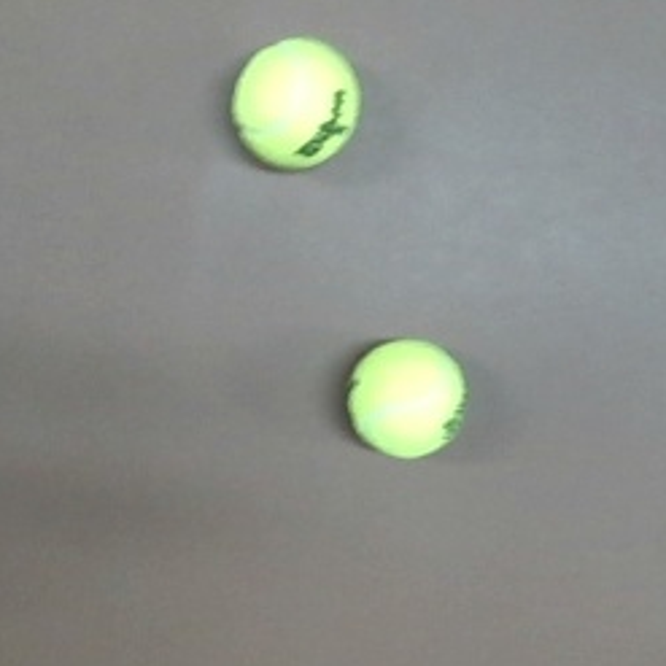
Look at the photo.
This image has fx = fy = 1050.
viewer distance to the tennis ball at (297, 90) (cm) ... 55
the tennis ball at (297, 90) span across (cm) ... 7
